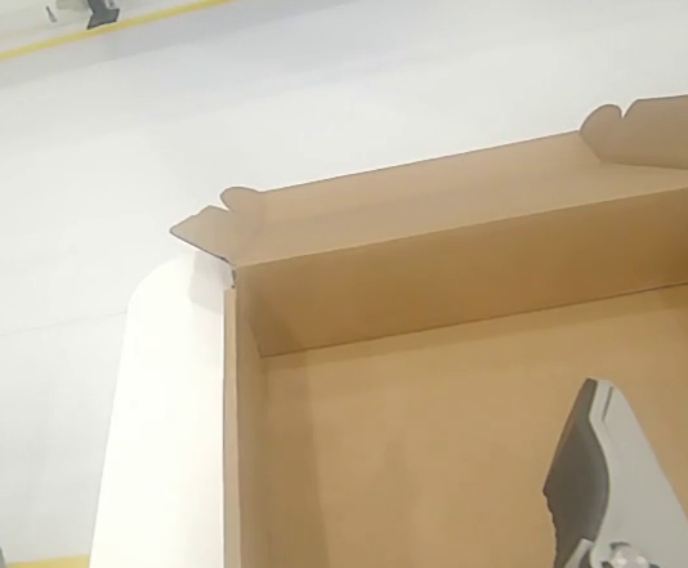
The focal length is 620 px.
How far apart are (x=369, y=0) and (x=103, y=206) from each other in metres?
1.437

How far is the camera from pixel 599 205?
38.3cm

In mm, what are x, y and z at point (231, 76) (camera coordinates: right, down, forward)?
(-419, -766, 2350)

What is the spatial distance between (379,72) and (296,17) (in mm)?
644

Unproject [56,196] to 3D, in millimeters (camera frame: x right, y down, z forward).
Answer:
(-932, -289, 1956)

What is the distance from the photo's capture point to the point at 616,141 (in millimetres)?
566

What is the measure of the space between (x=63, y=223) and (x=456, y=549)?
1.823 m

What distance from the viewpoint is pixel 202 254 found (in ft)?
1.622

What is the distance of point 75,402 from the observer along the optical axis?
4.380ft

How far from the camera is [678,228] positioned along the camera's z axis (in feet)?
1.287

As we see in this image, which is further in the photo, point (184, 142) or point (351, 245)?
point (184, 142)

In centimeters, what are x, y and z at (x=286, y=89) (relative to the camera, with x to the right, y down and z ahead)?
(-20.1, -66.9, 221.3)

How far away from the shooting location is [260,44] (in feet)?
8.169

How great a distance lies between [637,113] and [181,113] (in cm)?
191.4

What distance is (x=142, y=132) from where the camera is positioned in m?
2.168

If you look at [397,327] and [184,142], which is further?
[184,142]

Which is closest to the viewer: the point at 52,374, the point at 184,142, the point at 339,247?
the point at 339,247

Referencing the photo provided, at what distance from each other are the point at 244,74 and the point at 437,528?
2.263m

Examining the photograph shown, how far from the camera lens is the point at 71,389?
4.472 feet

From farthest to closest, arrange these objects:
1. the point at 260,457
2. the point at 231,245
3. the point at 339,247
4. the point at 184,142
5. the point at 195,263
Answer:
1. the point at 184,142
2. the point at 195,263
3. the point at 231,245
4. the point at 339,247
5. the point at 260,457

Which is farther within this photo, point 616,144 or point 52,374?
point 52,374

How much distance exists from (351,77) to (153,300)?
6.169ft

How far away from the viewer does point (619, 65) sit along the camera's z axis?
201.5 cm
